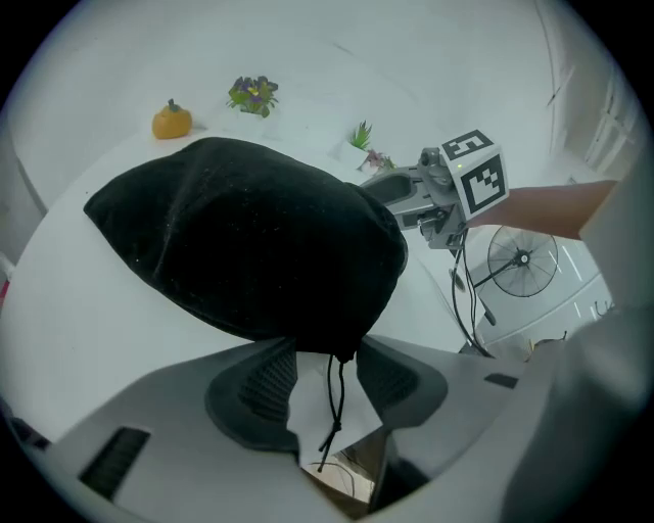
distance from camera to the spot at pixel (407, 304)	0.201 meters
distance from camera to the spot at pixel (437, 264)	0.314 meters
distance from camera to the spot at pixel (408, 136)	0.444 meters
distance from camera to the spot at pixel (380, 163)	0.452 meters
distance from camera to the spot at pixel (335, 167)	0.401 meters
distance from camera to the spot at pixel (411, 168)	0.194 meters
